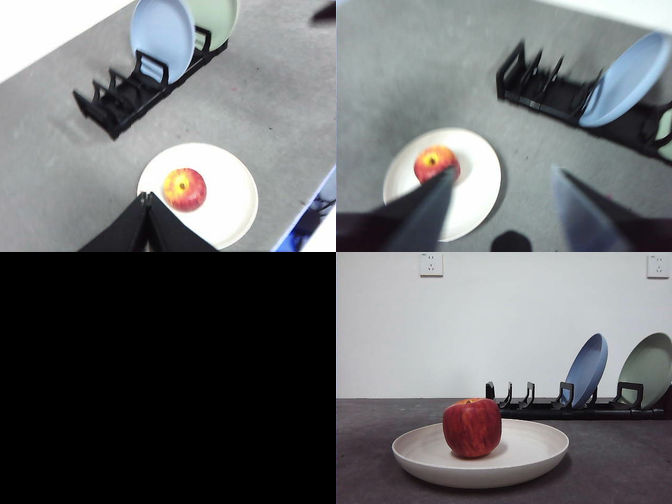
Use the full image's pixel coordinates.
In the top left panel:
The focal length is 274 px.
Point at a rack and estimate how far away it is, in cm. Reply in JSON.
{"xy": [137, 97], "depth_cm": 62.5}
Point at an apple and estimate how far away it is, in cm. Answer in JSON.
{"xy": [185, 189], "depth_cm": 45.2}
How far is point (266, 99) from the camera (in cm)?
59.3
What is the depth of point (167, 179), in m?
0.478
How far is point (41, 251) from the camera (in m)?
0.474
